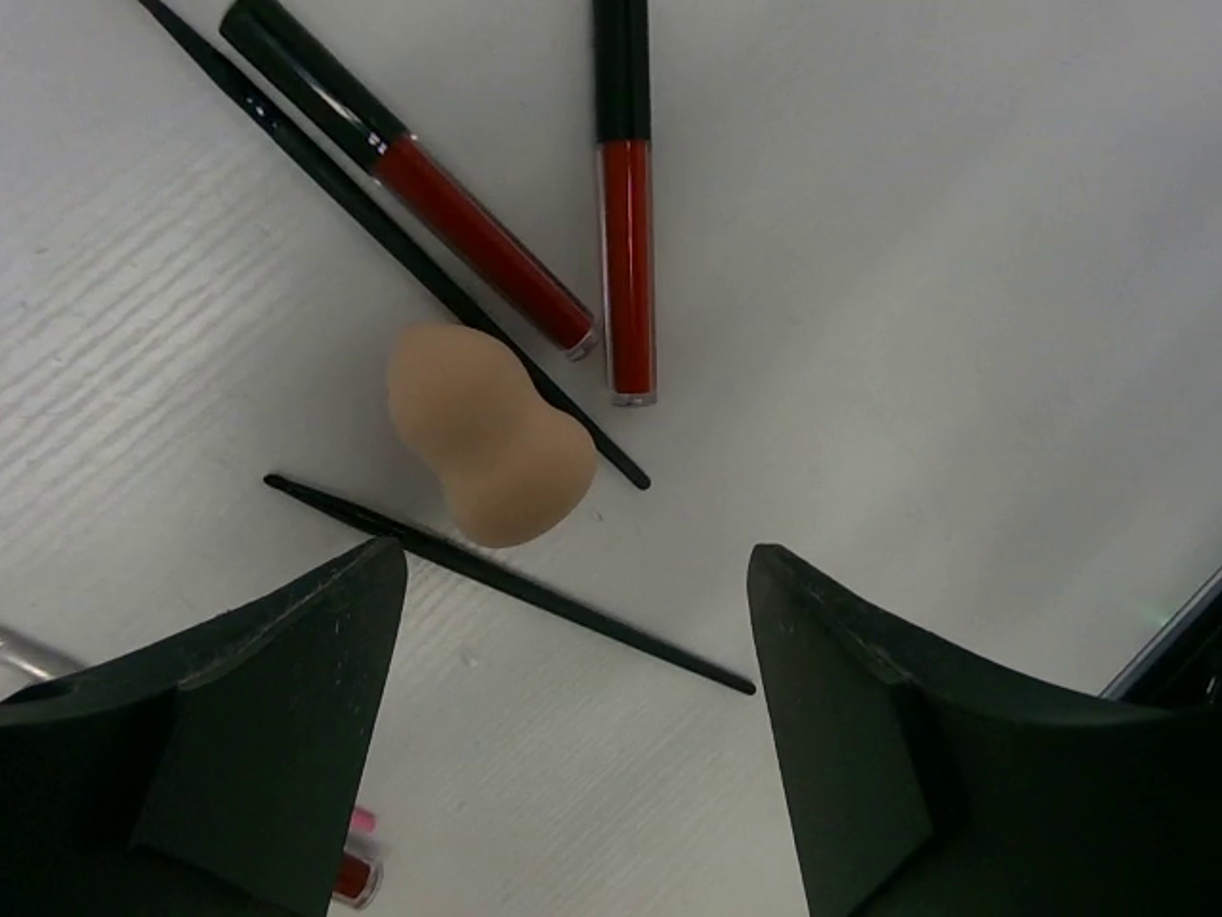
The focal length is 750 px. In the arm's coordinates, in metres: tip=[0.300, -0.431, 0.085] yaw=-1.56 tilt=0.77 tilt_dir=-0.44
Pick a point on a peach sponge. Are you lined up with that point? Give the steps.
Peach sponge: pixel (487, 436)
Spot straight below the gripper: (539, 525)
Offset right in the picture ≈ -0.011 m
Offset up in the picture ≈ 0.020 m
Picture right, in the arm's axes = (cos(yaw), sin(yaw)) = (cos(-1.56), sin(-1.56)) = (0.011, -1.000)
Picture up, in the arm's axes = (-sin(yaw), cos(yaw)) = (1.000, 0.011)
Move = offset right * picture right + offset up * picture up = -0.011 * (0.011, -1.000) + 0.020 * (1.000, 0.011) = (0.020, 0.011) m
Goal = tip + move = (0.300, -0.431) + (0.020, 0.011) = (0.320, -0.420) m
Distance to move = sqrt(0.020^2 + 0.011^2) = 0.023 m
Lined up (within 0.02 m)? 0.023 >= 0.02, so no
